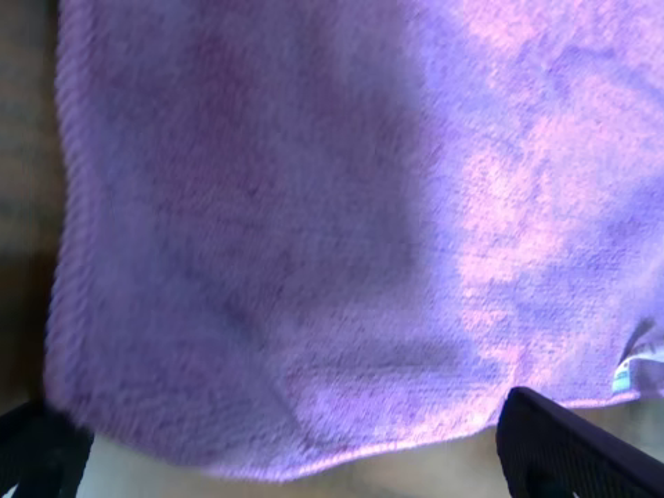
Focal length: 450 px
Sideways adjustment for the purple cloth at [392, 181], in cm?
My estimate is 3.0 cm to the right.

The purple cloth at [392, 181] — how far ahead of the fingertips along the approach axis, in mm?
52 mm more.

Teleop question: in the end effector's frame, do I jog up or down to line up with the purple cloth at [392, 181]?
Go up.

